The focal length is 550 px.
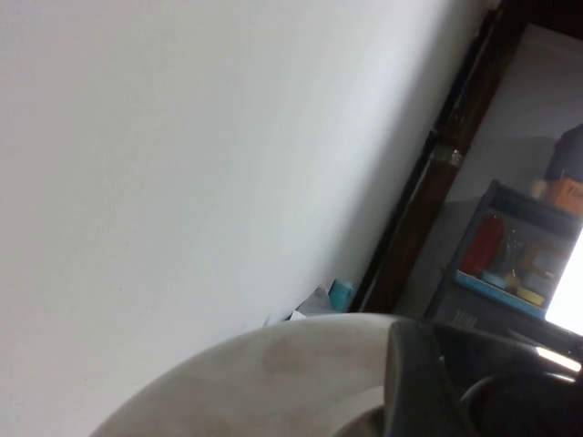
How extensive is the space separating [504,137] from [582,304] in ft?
5.014

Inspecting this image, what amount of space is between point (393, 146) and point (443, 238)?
5.084 feet

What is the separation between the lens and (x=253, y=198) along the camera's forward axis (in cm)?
83.3

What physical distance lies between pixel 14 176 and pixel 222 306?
58.1cm

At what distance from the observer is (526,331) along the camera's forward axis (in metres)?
2.844

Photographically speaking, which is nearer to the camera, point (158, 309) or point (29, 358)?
point (29, 358)

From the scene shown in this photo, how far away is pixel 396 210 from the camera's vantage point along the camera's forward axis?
3.236 meters

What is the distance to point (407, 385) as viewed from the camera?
0.085m

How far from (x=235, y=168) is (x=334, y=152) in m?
0.473

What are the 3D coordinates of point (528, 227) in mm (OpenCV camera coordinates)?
(1301, 7, 2998)

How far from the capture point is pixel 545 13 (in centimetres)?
297.0

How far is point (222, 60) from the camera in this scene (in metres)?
0.566

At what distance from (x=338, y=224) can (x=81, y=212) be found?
45.78 inches

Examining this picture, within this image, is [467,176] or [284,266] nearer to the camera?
[284,266]

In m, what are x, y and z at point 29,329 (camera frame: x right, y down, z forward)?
(-0.222, 0.089, 0.476)

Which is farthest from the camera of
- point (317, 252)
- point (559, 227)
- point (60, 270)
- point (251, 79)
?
point (559, 227)

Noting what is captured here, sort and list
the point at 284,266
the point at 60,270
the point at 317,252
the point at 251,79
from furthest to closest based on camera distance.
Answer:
the point at 317,252 → the point at 284,266 → the point at 251,79 → the point at 60,270

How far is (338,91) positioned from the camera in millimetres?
987

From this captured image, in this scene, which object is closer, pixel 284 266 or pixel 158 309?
pixel 158 309

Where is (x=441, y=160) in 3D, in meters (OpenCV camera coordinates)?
(0.876, -0.373, 3.156)

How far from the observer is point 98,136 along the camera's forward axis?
44.3cm

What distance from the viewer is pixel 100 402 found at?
2.209ft

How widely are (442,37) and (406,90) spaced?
294 mm
